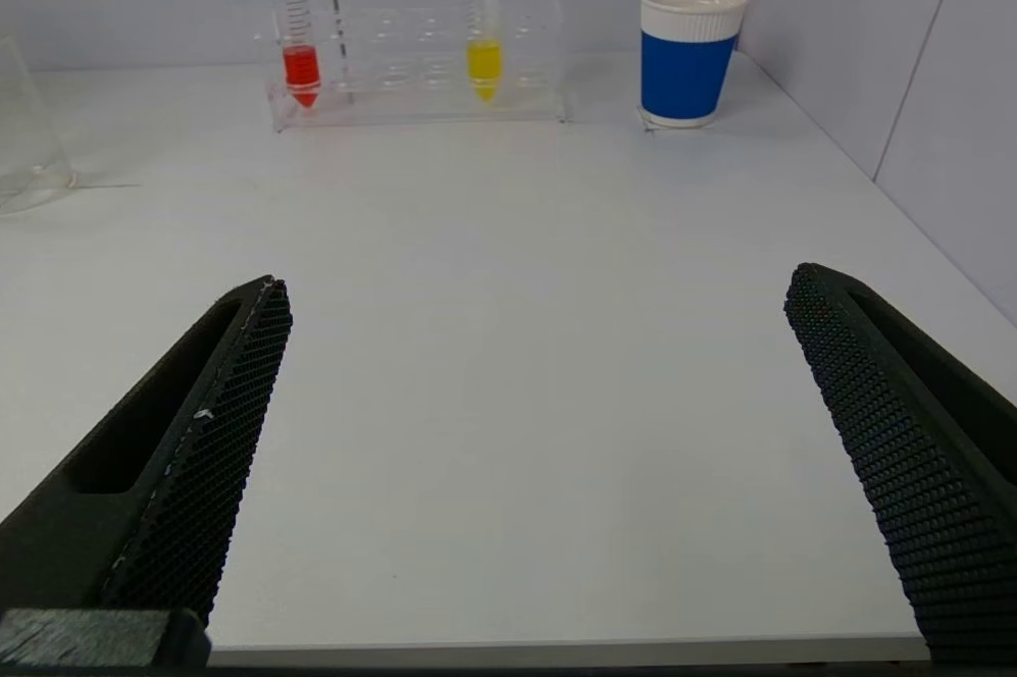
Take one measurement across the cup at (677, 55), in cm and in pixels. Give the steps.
Physical size ≈ 6.2 cm
Edges: (642, 55), (729, 55)
Apparent size = 729 - 642 = 87 px
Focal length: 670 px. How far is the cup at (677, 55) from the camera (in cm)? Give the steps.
Depth = focal length · physical size / apparent size = 670 · 6.2 / 87 = 47.7 cm
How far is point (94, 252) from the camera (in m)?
0.403
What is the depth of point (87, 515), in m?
0.074
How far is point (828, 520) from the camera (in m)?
0.242
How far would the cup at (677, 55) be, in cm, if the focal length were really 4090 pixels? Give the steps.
Depth = focal length · physical size / apparent size = 4090 · 6.2 / 87 = 291.5 cm
